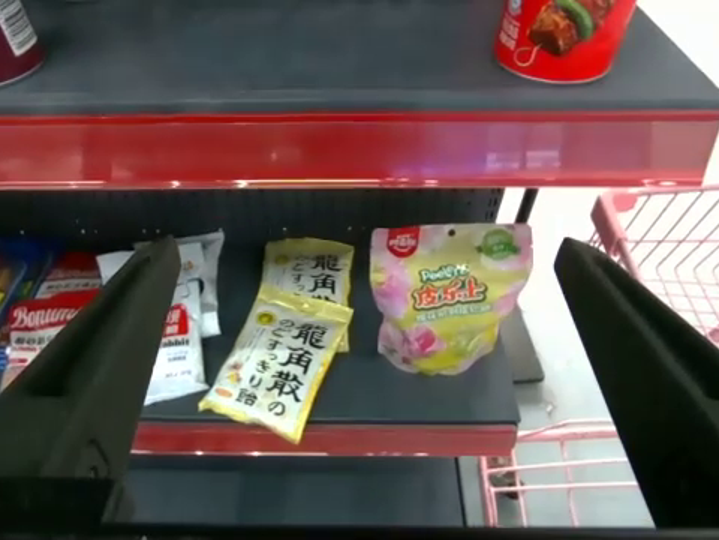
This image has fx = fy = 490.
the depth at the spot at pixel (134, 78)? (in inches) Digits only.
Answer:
11.0
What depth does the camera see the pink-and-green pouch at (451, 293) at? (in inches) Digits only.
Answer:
21.4
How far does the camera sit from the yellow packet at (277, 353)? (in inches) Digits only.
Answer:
24.0
